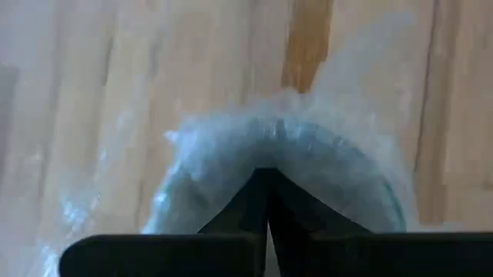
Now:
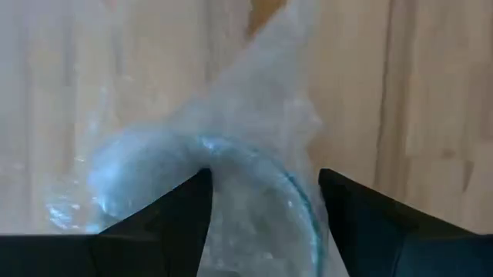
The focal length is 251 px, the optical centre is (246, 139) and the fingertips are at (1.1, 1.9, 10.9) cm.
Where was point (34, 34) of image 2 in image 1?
[73, 34]
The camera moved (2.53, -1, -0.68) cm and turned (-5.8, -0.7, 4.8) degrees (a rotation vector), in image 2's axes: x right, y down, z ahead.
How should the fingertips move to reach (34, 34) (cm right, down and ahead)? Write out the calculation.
Match in image 1: (73, 34)
Lens distortion: small
Corrected for the turn = (73, 34) rotated by (5.8, 0.7, -4.8) degrees = (60, 19)
Disparity in x = 60 − 34 = 26 px
Pixels from centre = 60 − 246 = -186 px
Depth = (focal length × move right − pixels from centre × move ahead) / disparity = (251 × 2.53 − (-186) × (-0.68)) / 26 = (635.03 − 126.48) / 26 = 508.55 / 26 = 19.6 cm
Right of the camera ≈ -16.8 cm
Down from the camera ≈ -8.3 cm
Offset = (right, down, depth) − fingertips = (-16.8, -8.3, 19.6) − (1.1, 1.9, 10.9) = (-17.9, -10.2, 8.7) cm
Between the fingers? no
